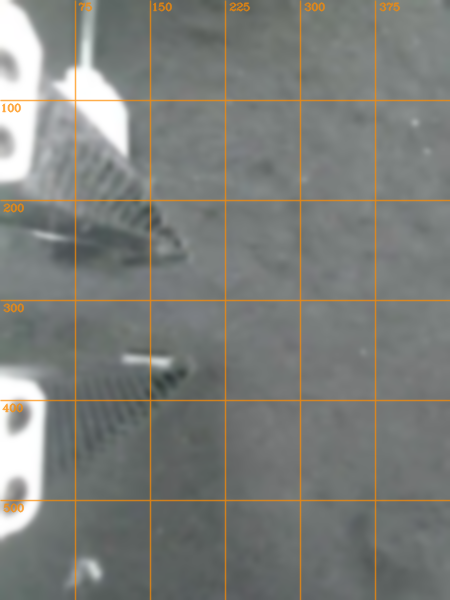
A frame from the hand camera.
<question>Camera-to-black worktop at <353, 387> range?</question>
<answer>about 6.4 inches</answer>
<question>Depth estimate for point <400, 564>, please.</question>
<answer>about 6.3 inches</answer>
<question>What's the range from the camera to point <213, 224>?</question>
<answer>about 6.6 inches</answer>
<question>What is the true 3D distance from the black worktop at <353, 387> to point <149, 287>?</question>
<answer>about 3.2 inches</answer>
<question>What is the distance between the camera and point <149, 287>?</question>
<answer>about 6.6 inches</answer>
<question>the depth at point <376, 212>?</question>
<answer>about 6.5 inches</answer>
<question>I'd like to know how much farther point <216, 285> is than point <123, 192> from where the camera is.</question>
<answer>about 2.5 inches</answer>
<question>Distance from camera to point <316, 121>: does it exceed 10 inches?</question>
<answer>no</answer>
